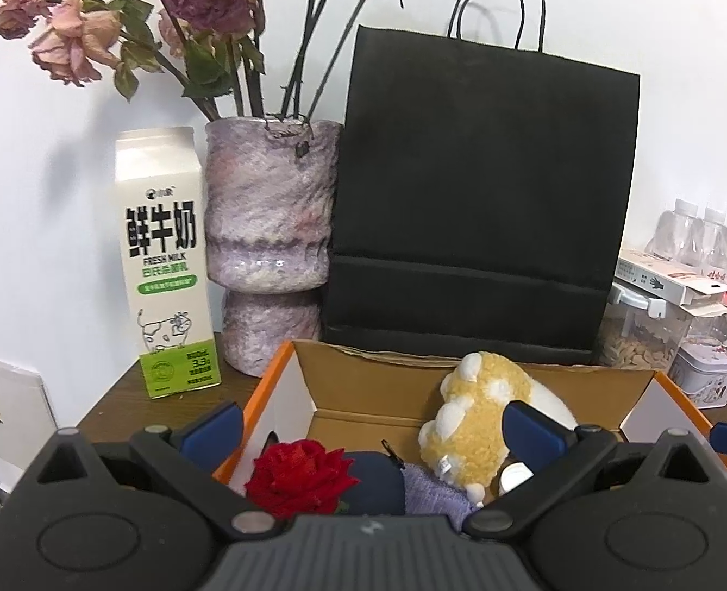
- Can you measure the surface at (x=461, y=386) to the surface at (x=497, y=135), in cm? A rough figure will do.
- Approximately 20 cm.
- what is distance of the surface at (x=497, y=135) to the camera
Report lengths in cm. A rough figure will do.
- Approximately 30 cm.
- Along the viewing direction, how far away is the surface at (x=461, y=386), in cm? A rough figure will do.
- Approximately 26 cm.
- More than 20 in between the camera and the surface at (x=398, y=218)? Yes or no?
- No.
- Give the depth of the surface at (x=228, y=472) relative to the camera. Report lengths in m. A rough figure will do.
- Approximately 0.18 m.
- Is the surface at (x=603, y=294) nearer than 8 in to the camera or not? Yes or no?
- No.
